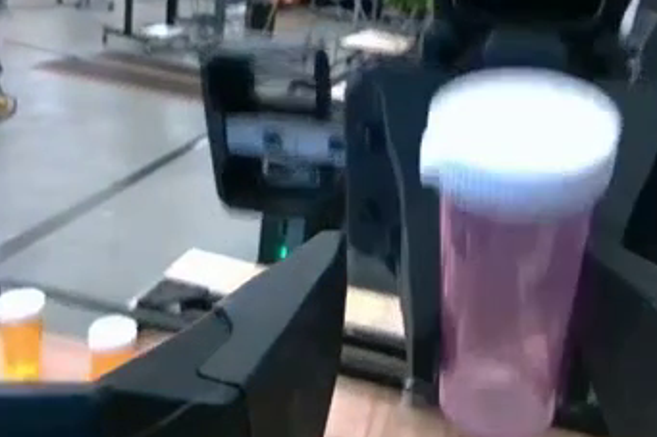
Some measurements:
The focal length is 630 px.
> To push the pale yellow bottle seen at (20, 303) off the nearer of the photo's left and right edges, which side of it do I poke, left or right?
right
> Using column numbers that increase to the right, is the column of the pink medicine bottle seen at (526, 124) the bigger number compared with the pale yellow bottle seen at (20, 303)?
yes
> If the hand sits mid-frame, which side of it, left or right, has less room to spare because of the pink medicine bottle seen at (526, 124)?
right
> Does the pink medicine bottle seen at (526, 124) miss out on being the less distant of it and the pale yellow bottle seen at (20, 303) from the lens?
no
